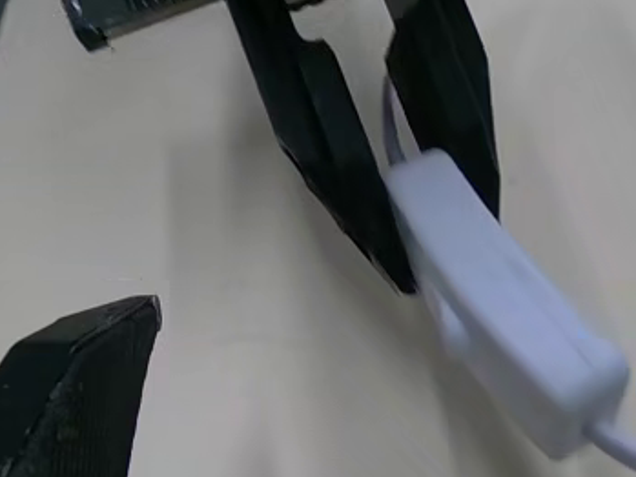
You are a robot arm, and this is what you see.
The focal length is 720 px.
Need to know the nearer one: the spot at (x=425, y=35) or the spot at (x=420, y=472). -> The spot at (x=425, y=35).
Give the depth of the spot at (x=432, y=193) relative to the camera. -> 121 millimeters.
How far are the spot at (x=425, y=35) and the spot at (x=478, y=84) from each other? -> 14 millimeters.
